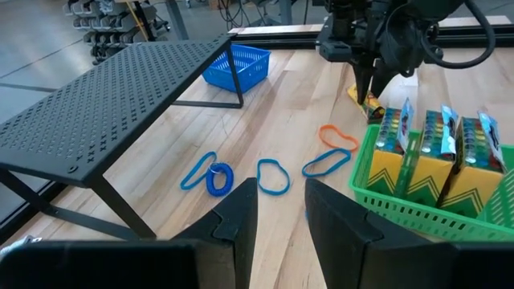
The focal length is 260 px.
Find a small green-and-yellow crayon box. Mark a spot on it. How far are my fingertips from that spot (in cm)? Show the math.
Where the fingertips would meet: pixel (283, 192), depth: about 11.0 cm
Small green-and-yellow crayon box: pixel (391, 144), depth: about 24.2 cm
Forward = object depth - fingertip depth = 24.2 - 11.0 = 13.2 cm
Right of the fingertips: about 11.4 cm
Down from the fingertips: about -2.2 cm
Straight-line distance = sqrt(forward^2 + right^2 + down^2) = sqrt(13.2^2 + 11.4^2 + (-2.2)^2) = 17.6 cm
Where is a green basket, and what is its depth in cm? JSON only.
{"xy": [429, 220], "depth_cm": 24.8}
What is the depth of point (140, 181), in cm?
41.6
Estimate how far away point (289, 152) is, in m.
0.405
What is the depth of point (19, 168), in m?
0.264
